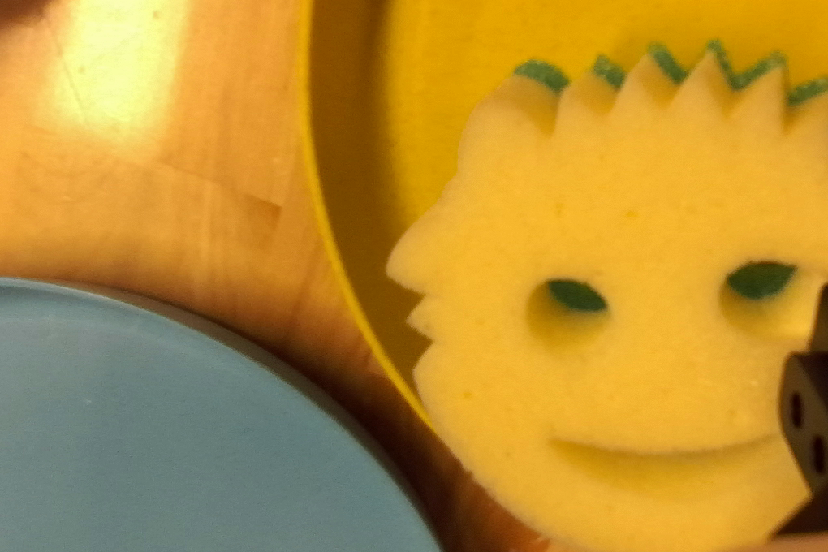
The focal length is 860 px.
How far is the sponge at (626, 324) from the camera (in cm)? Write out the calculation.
Real size ≈ 9.7 cm
Edge pixels: (511, 512), (785, 65)
Size in the image = √((785 − 511)² + (512 − 65)²) = 524 px
Distance from the camera = focal length × real size ÷ size in the image = 860 × 9.7 ÷ 524 = 15.9 cm
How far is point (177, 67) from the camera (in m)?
0.215
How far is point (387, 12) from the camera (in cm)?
19.9
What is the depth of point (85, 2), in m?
0.210
